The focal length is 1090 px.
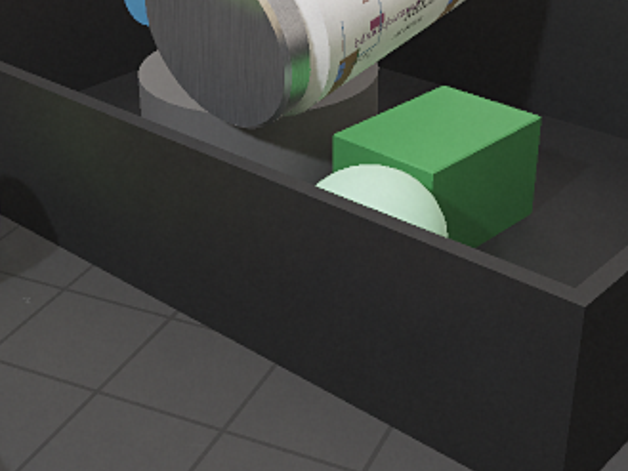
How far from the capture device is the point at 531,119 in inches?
18.14

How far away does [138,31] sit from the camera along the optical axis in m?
0.636

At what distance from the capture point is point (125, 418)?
37.1 centimetres

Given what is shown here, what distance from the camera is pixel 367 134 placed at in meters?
0.448

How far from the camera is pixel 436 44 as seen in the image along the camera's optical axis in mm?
613

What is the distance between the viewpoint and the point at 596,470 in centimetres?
34.6

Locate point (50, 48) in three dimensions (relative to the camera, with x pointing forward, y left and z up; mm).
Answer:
(591, 145, 103)

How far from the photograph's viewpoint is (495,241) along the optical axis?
1.534 feet

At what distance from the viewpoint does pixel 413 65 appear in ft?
2.065

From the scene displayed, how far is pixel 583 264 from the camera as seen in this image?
1.481 feet
